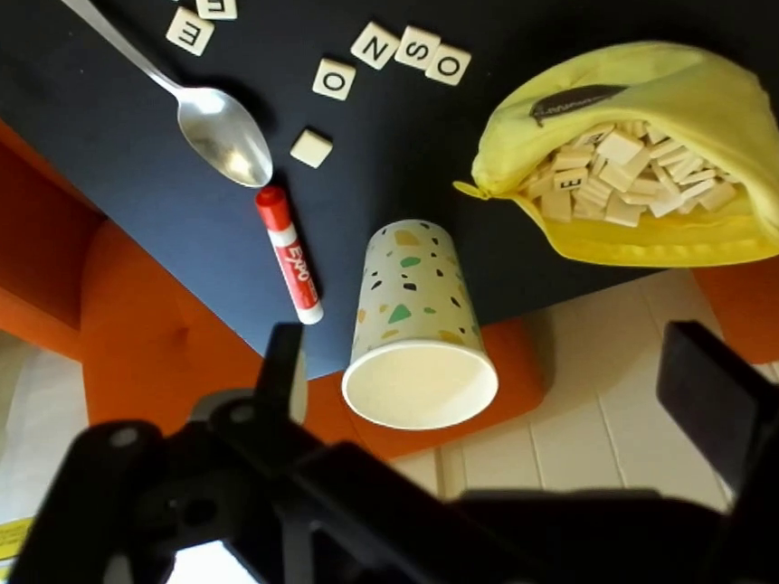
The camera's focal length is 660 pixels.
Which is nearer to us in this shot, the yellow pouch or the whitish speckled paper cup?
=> The yellow pouch.
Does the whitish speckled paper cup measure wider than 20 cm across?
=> No.
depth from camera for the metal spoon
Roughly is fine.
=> 37 cm.
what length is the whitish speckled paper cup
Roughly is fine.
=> 13 cm.
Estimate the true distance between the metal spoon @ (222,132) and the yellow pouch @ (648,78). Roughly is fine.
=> 22 cm.
